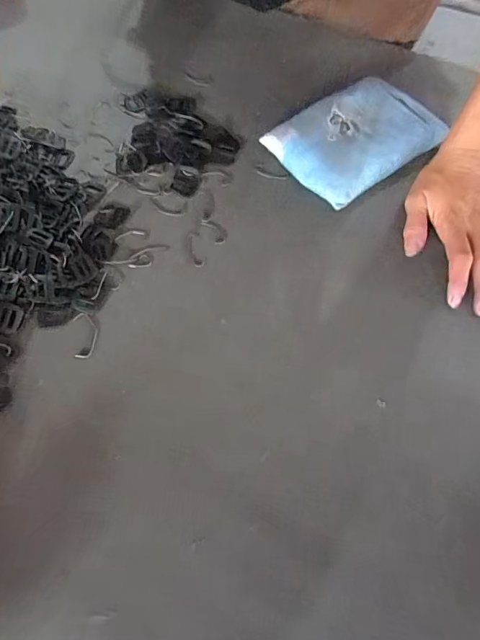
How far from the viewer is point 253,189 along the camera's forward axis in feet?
1.364

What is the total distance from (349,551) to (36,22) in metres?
0.684

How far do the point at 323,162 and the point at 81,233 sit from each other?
0.789ft

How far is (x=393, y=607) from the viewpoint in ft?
0.930

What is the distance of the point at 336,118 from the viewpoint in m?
0.415

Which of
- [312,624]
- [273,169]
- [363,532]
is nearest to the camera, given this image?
[312,624]

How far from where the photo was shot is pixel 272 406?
1.118 ft

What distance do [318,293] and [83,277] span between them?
0.690ft

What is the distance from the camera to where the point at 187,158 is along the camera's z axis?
1.405 feet

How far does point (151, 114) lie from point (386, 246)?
292mm

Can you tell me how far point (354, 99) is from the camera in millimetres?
432

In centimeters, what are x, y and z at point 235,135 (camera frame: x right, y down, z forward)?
(-0.5, -19.8, 44.5)

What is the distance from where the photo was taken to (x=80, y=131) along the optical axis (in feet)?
1.482

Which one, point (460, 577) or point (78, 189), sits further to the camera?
point (78, 189)

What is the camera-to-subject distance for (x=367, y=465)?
323 mm

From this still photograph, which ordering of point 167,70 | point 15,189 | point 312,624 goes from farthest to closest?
point 167,70 > point 15,189 > point 312,624

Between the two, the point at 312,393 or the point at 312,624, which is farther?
the point at 312,393

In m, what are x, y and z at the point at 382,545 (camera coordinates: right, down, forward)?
(0.104, 0.164, 0.301)

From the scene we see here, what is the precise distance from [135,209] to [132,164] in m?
0.060

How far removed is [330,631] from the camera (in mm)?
274

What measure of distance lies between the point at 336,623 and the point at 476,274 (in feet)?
0.963

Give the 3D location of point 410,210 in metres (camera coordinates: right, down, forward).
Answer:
(0.162, -0.105, 0.394)

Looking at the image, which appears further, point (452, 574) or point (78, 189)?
point (78, 189)
